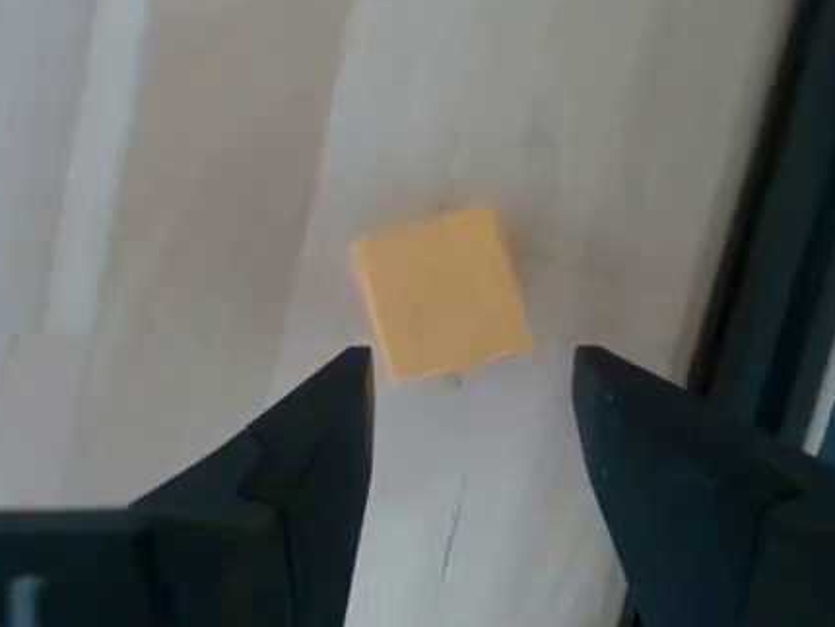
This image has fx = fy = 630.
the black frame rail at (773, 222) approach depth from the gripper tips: 4 centimeters
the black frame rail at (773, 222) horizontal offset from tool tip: 7 centimeters right
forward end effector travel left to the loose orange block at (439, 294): 2 centimeters
